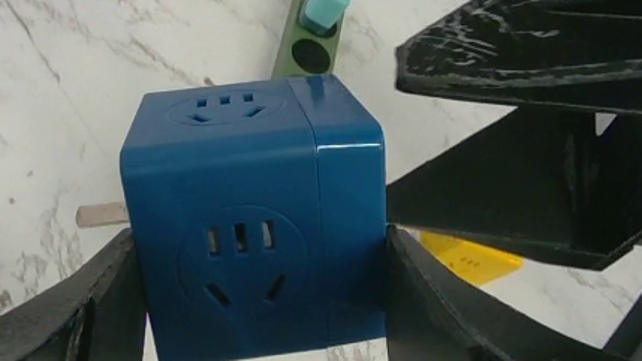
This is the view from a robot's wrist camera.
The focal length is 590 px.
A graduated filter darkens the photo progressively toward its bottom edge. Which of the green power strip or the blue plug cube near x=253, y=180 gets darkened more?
the blue plug cube
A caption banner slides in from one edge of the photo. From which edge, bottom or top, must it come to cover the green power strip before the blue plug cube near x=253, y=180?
top
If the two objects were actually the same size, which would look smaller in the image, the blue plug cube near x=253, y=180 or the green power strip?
the green power strip
